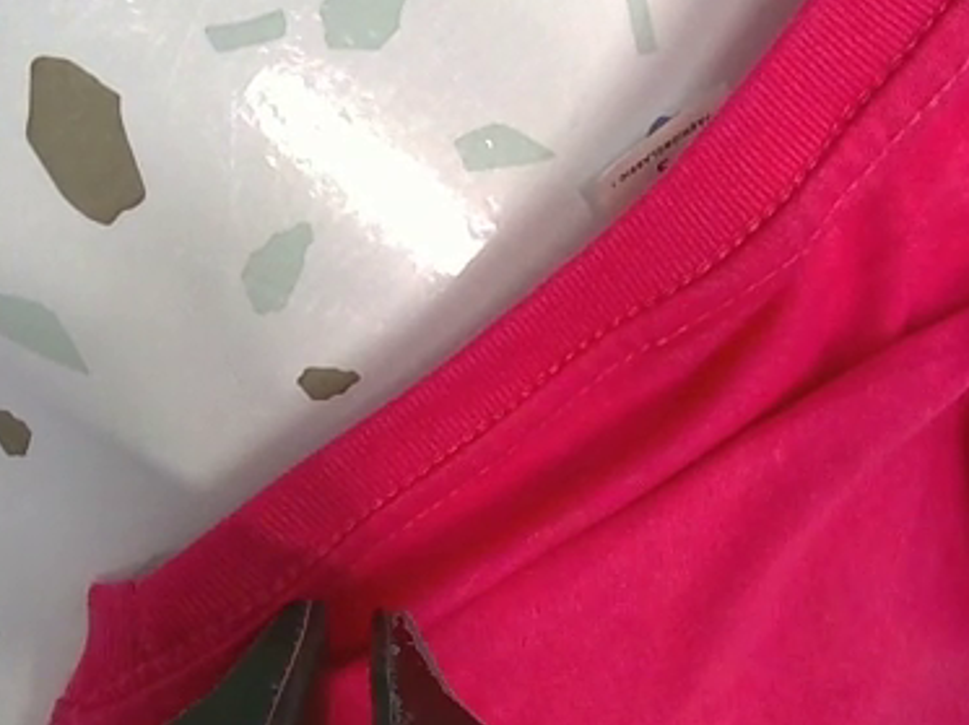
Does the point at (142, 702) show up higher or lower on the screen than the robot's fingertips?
Lower

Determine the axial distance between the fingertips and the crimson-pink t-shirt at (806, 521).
2.2cm

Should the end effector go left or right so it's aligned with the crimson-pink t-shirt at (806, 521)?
Right

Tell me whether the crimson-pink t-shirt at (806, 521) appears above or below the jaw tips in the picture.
Above

